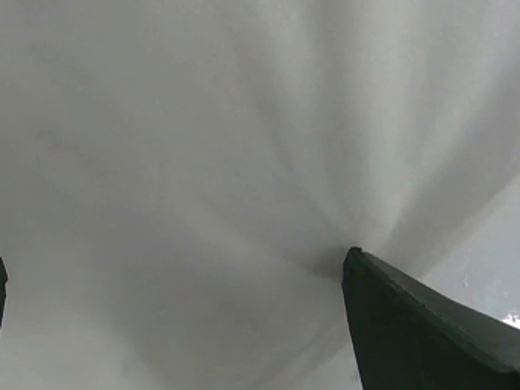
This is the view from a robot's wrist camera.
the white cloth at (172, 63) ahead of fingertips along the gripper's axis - 1.2 inches
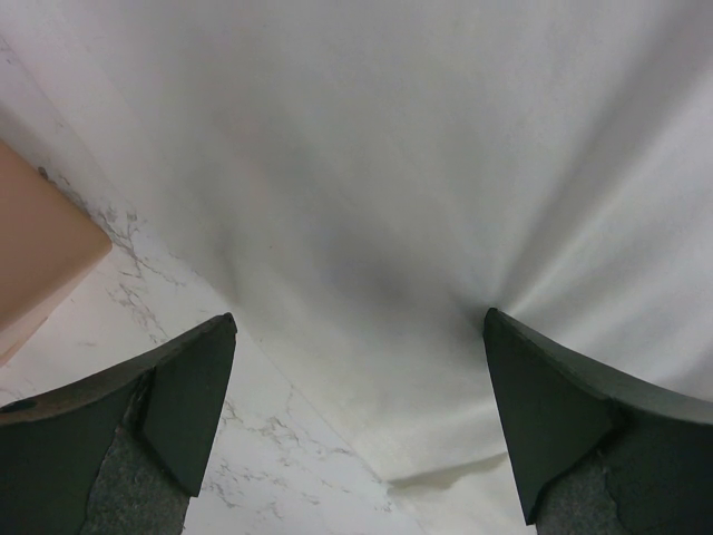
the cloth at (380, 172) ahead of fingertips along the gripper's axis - 1.0 inches
